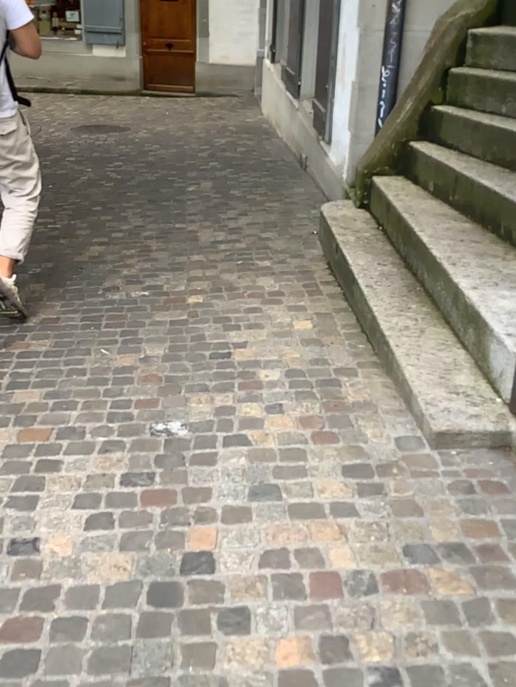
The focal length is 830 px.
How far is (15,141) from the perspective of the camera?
12.0 ft

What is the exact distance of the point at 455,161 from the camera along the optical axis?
4368 mm

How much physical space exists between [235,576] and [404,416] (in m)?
1.01

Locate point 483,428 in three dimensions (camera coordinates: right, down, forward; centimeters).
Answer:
(72, 27, 272)

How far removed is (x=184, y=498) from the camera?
2482 mm

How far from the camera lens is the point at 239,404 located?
3.02m

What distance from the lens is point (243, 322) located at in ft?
12.3

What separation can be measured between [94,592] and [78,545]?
0.67ft

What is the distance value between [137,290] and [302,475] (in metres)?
1.89

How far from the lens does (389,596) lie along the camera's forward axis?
6.78 ft

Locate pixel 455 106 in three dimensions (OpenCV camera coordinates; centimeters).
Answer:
(111, -133, 462)

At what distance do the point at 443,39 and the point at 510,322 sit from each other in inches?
94.4

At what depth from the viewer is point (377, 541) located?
2268 mm

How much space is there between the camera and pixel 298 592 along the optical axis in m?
2.08

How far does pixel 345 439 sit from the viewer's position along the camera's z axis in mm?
2774

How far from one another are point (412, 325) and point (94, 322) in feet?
4.71

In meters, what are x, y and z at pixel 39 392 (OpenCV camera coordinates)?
(-0.82, 0.19, 3.14)
